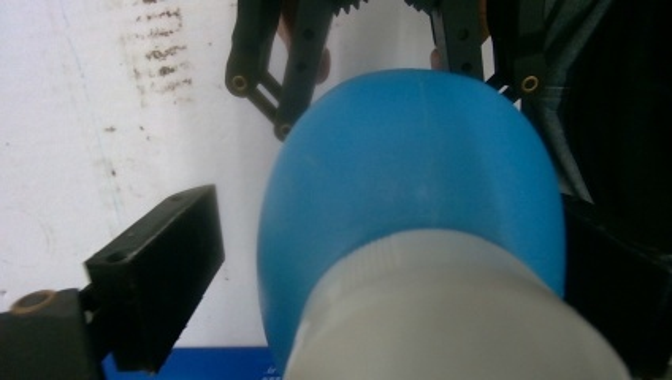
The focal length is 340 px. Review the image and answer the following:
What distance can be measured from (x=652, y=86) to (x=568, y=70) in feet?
0.229

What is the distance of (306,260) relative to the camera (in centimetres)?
6.9

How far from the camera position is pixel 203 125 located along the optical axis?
242mm

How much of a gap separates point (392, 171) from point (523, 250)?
3.2 centimetres

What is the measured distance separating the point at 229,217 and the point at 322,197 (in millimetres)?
203

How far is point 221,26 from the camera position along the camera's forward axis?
22.5 cm

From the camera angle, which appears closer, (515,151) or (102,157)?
(515,151)

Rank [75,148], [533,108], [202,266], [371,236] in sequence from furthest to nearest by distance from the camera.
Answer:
1. [533,108]
2. [75,148]
3. [202,266]
4. [371,236]

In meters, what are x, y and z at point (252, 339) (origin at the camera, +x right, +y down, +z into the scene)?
(-0.067, 0.124, 0.281)

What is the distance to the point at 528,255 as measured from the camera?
71 millimetres

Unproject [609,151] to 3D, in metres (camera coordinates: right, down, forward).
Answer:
(0.242, -0.034, 0.299)

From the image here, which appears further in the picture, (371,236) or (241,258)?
(241,258)

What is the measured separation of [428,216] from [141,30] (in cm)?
24.5

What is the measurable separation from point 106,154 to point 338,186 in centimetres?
24.7

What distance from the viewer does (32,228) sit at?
26.6 cm

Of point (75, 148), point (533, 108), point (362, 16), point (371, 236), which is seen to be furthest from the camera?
point (533, 108)

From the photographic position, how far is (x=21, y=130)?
0.812 ft

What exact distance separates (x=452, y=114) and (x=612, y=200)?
332 mm

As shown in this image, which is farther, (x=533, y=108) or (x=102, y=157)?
(x=533, y=108)

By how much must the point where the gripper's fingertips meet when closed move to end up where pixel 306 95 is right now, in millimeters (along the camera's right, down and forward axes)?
(-20, -39, 4)

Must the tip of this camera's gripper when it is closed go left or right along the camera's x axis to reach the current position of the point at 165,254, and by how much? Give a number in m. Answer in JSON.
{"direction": "left", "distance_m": 0.048}

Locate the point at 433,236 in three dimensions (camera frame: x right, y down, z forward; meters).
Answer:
(0.018, 0.009, 0.062)

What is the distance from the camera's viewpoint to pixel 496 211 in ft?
0.227

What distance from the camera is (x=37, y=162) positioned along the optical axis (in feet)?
0.831

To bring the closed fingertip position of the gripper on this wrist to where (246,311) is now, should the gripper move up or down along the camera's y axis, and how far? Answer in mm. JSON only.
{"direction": "down", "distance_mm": 91}

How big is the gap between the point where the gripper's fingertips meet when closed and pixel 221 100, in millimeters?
168

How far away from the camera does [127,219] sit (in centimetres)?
26.1
